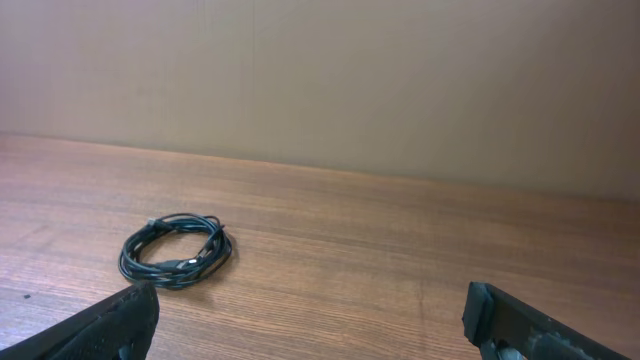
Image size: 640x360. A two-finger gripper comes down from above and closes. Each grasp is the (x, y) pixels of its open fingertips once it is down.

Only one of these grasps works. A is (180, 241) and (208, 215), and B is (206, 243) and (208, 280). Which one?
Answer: A

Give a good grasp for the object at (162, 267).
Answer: [[159, 302], [164, 258]]

